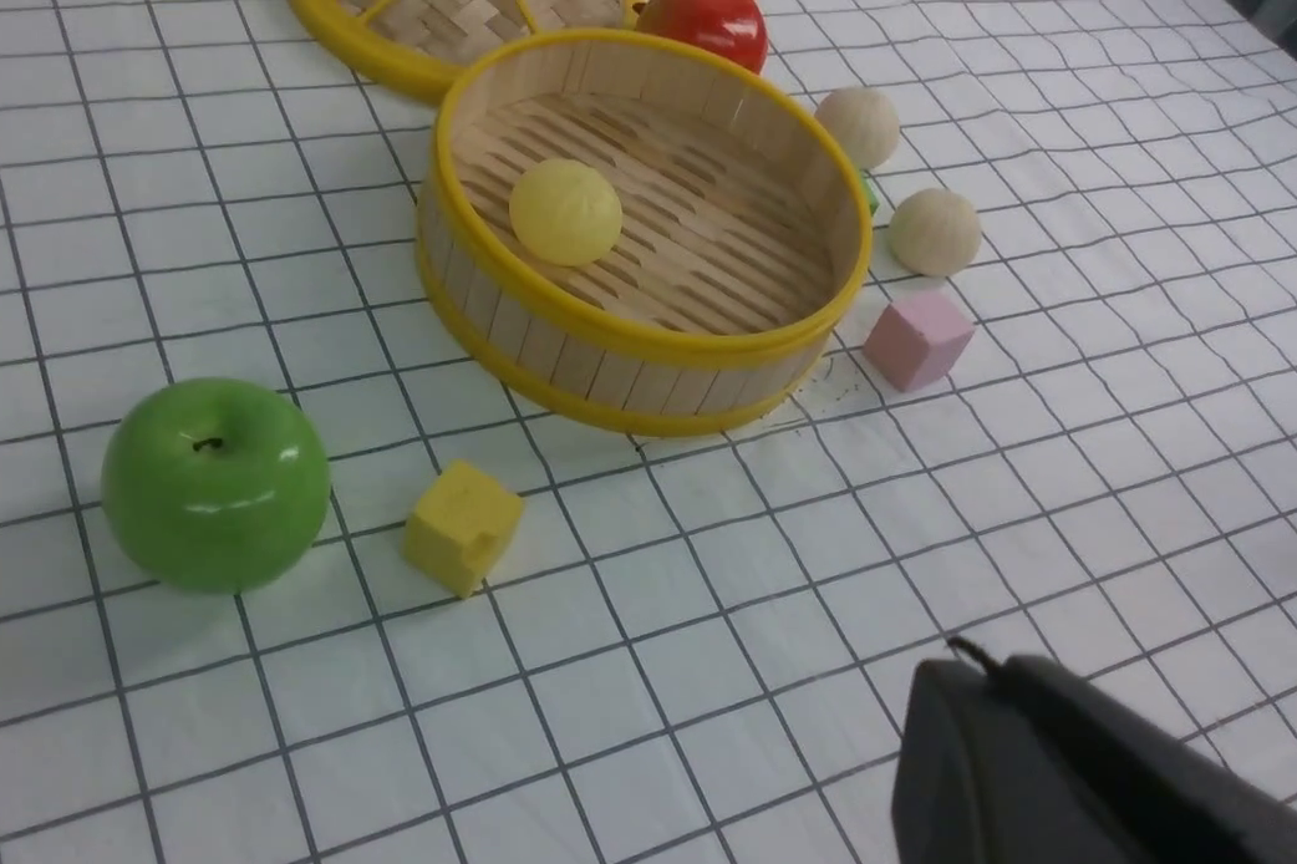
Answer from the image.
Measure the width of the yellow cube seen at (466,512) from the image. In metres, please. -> Something like 0.040 metres.
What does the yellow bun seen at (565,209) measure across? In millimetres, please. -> I'd put it at 53 millimetres.
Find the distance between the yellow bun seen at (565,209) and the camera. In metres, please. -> Roughly 0.514 metres.
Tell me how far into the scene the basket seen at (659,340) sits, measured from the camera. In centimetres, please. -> Around 47.9 centimetres.
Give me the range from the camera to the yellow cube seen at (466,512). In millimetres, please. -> It's roughly 443 millimetres from the lens.
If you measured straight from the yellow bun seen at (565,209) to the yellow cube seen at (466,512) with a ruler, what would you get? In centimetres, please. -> Approximately 15.8 centimetres.
